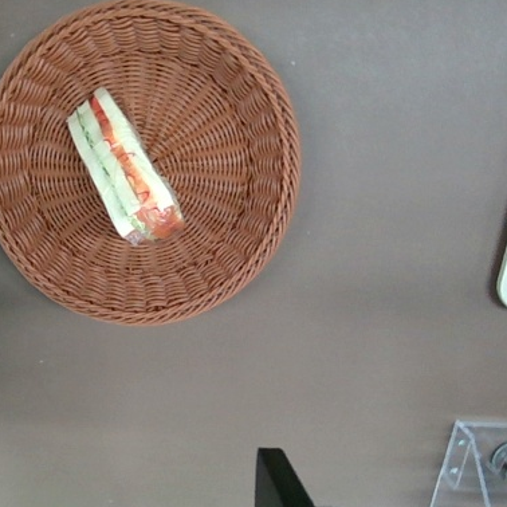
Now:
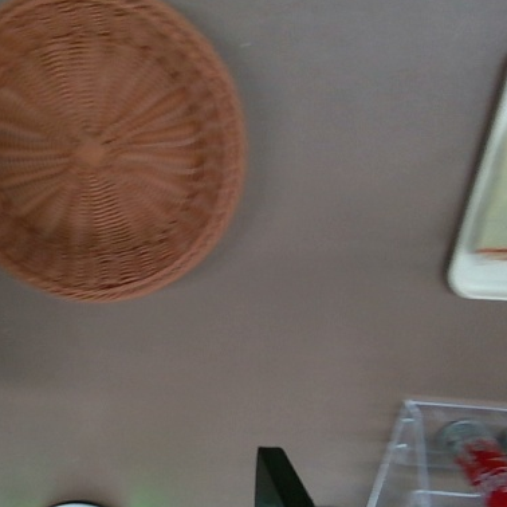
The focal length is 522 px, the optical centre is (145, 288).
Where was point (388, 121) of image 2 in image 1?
[433, 135]
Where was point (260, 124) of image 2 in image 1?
[308, 140]
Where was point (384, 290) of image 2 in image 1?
[432, 306]
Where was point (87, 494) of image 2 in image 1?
out of view
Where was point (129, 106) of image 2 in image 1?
[178, 124]
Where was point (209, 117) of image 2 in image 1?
[262, 132]
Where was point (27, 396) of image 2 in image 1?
[60, 433]
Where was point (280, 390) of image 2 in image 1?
[328, 417]
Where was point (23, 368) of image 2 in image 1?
[57, 402]
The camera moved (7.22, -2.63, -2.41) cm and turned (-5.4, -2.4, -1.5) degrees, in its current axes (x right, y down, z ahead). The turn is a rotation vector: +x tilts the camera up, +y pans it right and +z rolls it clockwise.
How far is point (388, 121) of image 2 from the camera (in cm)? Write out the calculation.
Same point in image 1: (433, 135)
Lens distortion: small
With the camera's turn undone = (433, 135) rotated by (5.4, 2.4, 1.5) degrees = (477, 84)
Parallax in x = 477 - 388 = 89 px
Pixels from centre = 477 - 145 = 332 px
Depth = (focal length * move right - pixels from centre * move ahead) / parallax = (522 * 7.22 - 332 * (-2.41)) / 89 = (3768.84 - (-800.12)) / 89 = 4568.96 / 89 = 51.3 cm
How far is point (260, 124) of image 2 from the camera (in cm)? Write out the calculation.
Same point in image 1: (308, 140)
Lens distortion: small
With the camera's turn undone = (308, 140) rotated by (5.4, 2.4, 1.5) degrees = (343, 87)
Parallax in x = 343 - 260 = 83 px
Pixels from centre = 343 - 145 = 198 px
Depth = (focal length * move right - pixels from centre * move ahead) / parallax = (522 * 7.22 - 198 * (-2.41)) / 83 = (3768.84 - (-477.18)) / 83 = 4246.02 / 83 = 51.2 cm
